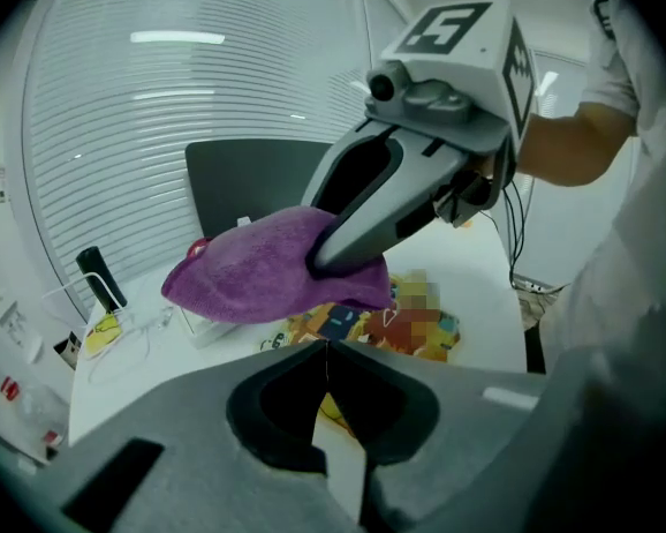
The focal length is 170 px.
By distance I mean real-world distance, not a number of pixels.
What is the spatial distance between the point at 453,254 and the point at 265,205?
1.623 ft

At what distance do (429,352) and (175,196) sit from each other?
56.0 centimetres

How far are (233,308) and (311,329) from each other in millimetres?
114

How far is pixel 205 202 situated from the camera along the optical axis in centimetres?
32.8

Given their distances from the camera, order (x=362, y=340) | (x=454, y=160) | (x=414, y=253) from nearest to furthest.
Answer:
1. (x=454, y=160)
2. (x=362, y=340)
3. (x=414, y=253)

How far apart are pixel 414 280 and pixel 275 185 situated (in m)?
0.438

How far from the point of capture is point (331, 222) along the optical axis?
0.375ft

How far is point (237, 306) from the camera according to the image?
0.313 ft

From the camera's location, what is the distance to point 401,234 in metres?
0.107

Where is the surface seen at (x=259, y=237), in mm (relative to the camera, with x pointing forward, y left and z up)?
(98, 44, 17)

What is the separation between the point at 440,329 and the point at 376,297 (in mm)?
125

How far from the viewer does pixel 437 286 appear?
0.250 meters

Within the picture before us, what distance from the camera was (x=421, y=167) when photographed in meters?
0.091

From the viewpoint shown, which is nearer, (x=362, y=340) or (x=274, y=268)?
(x=274, y=268)

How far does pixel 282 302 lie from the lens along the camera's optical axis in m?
0.102

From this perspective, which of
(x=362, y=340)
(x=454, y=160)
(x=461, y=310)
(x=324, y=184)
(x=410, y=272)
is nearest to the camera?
(x=454, y=160)

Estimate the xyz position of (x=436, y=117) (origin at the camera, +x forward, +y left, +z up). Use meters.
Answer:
(0.083, -0.070, 0.099)

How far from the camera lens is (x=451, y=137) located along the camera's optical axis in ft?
0.262

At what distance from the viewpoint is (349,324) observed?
198mm

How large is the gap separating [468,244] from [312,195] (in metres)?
0.450

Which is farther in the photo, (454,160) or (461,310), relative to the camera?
(461,310)

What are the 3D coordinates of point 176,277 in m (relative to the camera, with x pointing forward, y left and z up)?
(0.080, 0.090, -0.008)
